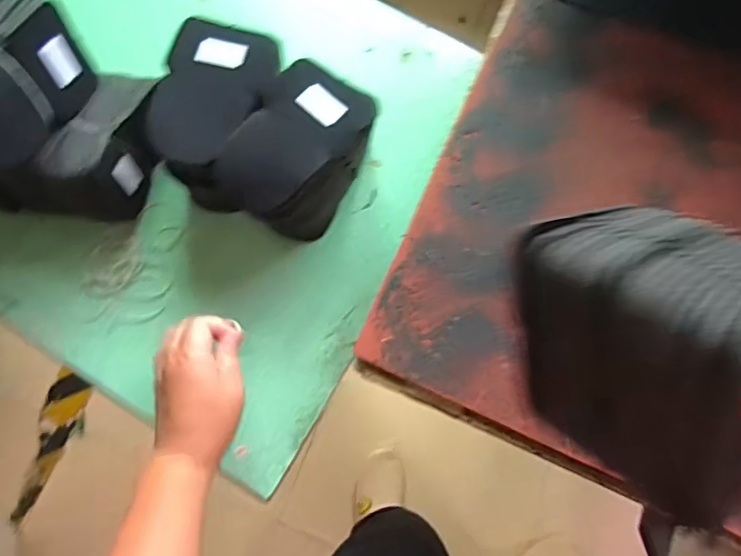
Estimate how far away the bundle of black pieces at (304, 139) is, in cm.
54.5
